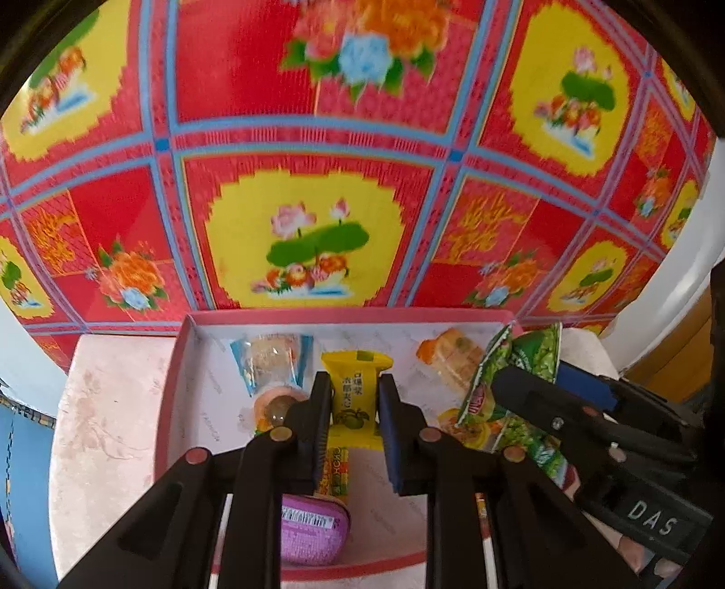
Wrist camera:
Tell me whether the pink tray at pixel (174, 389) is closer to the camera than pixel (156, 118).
no
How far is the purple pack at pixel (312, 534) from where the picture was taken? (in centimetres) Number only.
11
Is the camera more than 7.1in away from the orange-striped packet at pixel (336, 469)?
no
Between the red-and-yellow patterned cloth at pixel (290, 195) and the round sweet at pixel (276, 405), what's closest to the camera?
red-and-yellow patterned cloth
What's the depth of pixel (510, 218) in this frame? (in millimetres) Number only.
158
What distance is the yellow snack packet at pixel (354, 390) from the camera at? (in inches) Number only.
4
